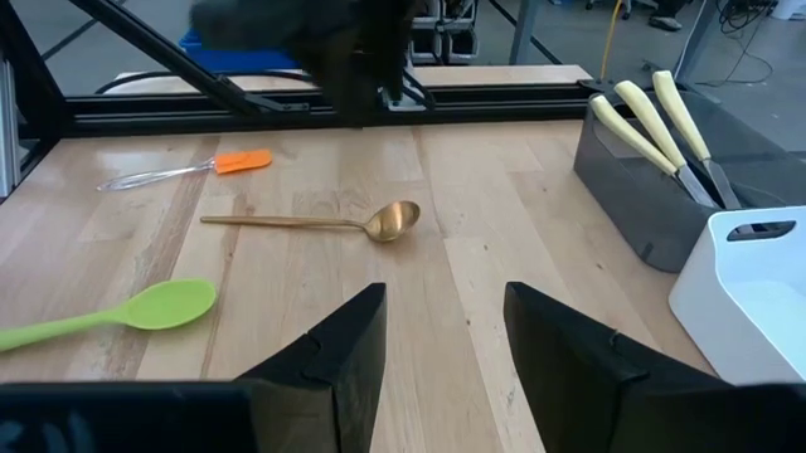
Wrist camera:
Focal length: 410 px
Question: is the cream knife handle at (606,112) more right than the gripper fingers
True or false?
Answer: True

Question: in my own camera frame should I move up or down so I'm pointing straight at the cream knife handle at (606,112)
Answer: Up

Question: Tell me the along-axis distance from the gripper's tips to the cream knife handle at (606,112).
Answer: 33.7 cm

